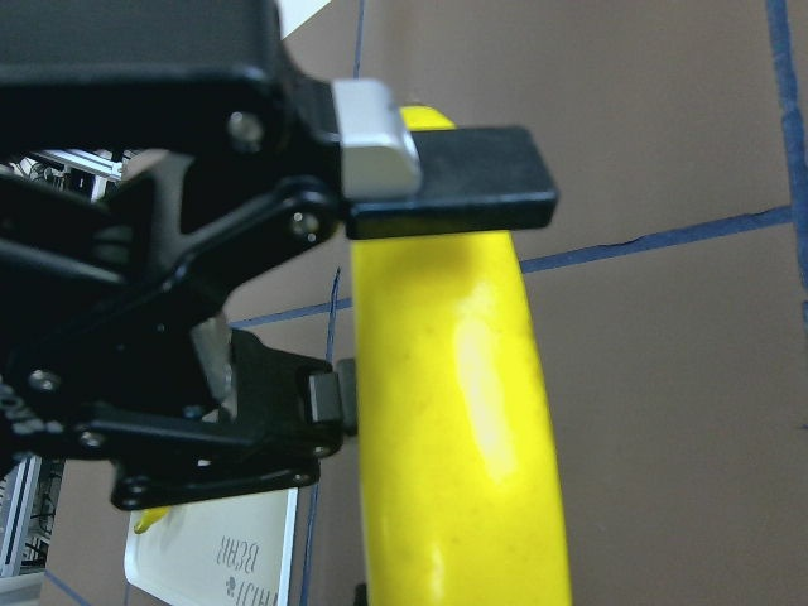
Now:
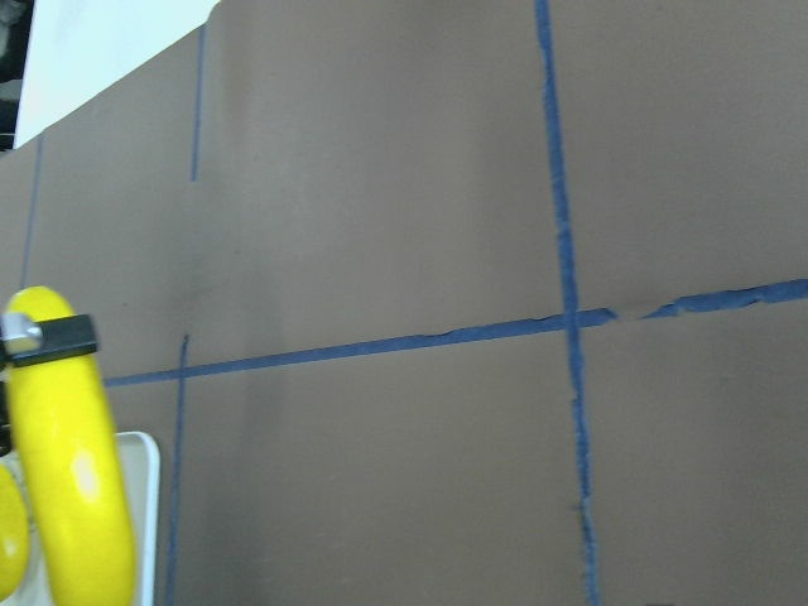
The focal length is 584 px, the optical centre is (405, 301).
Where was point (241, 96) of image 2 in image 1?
[405, 33]
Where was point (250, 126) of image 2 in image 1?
[413, 60]
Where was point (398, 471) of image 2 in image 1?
[570, 393]
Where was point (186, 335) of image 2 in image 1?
[339, 269]
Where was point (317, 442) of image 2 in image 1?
hidden
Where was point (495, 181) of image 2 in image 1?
[700, 69]
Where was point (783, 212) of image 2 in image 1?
out of view
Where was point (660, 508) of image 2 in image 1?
out of view
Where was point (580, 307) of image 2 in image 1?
out of view
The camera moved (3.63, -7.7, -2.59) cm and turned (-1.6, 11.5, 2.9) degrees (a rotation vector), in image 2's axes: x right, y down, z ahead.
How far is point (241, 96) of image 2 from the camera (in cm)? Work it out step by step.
Same point in image 1: (405, 33)
Lens distortion: small
Corrected for the turn = (405, 33) rotated by (1.6, -11.5, -2.9) degrees = (271, 10)
Parallax in y = 10 − 96 = -86 px
Pixels from centre = 10 − 301 = -291 px
Depth = (focal length × move down − pixels from centre × move ahead) / parallax = (584 × (-7.7) − (-291) × (-2.59)) / (-86) = (-4496.8 − 753.69) / (-86) = -5250.49 / (-86) = 61.1 cm
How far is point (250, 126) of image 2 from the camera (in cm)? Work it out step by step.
Same point in image 1: (413, 60)
Lens distortion: small
Corrected for the turn = (413, 60) rotated by (1.6, -11.5, -2.9) degrees = (281, 39)
Parallax in y = 39 − 126 = -87 px
Pixels from centre = 39 − 301 = -262 px
Depth = (focal length × move down − pixels from centre × move ahead) / parallax = (584 × (-7.7) − (-262) × (-2.59)) / (-87) = (-4496.8 − 678.58) / (-87) = -5175.38 / (-87) = 59.5 cm
